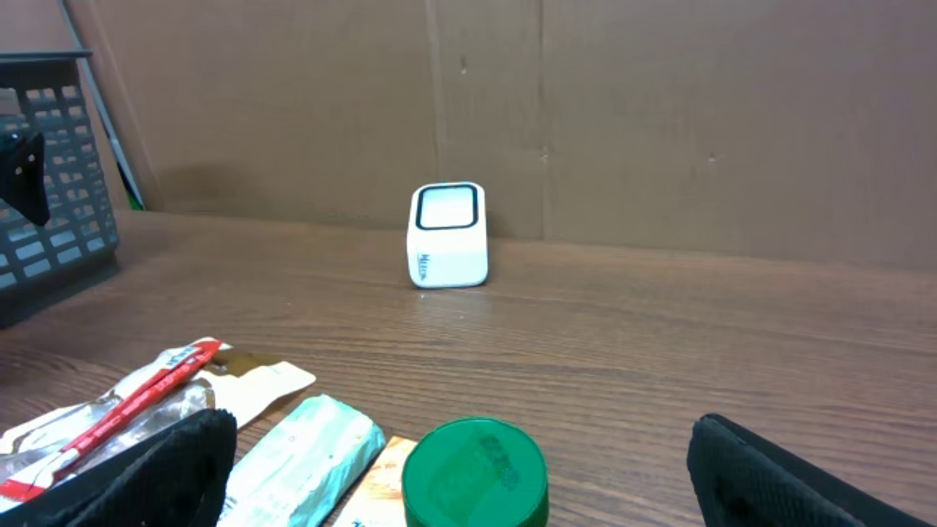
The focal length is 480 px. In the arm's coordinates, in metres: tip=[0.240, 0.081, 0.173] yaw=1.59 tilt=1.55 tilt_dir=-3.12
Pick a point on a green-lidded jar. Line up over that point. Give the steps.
Green-lidded jar: pixel (476, 463)
Spot straight below the gripper: below the picture
Gap right in the picture ≈ -0.002 m
Gap up in the picture ≈ 0.085 m
Picture right, in the arm's axes = (cos(yaw), sin(yaw)) = (cos(1.59), sin(1.59)) = (-0.019, 1.000)
Picture up, in the arm's axes = (-sin(yaw), cos(yaw)) = (-1.000, -0.019)
Move = gap right × picture right + gap up × picture up = -0.002 × (-0.019, 1.000) + 0.085 × (-1.000, -0.019) = (-0.085, -0.004) m
Target = tip + move = (0.240, 0.081) + (-0.085, -0.004) = (0.155, 0.077) m
Length of the move = √((-0.085)² + (-0.004)²) = 0.085 m
Lined up to begin with (within 0.02 m)? 0.085 ≥ 0.02, so no
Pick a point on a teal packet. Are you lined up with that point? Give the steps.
Teal packet: pixel (297, 470)
Spot straight below the gripper: below the picture
Gap right in the picture ≈ -0.115 m
Gap up in the picture ≈ 0.135 m
Picture right, in the arm's axes = (cos(yaw), sin(yaw)) = (cos(1.59), sin(1.59)) = (-0.019, 1.000)
Picture up, in the arm's axes = (-sin(yaw), cos(yaw)) = (-1.000, -0.019)
Move = gap right × picture right + gap up × picture up = -0.115 × (-0.019, 1.000) + 0.135 × (-1.000, -0.019) = (-0.133, -0.118) m
Target = tip + move = (0.240, 0.081) + (-0.133, -0.118) = (0.107, -0.037) m
Length of the move = √((-0.133)² + (-0.118)²) = 0.178 m
Lined up (within 0.02 m)? 0.178 ≥ 0.02, so no
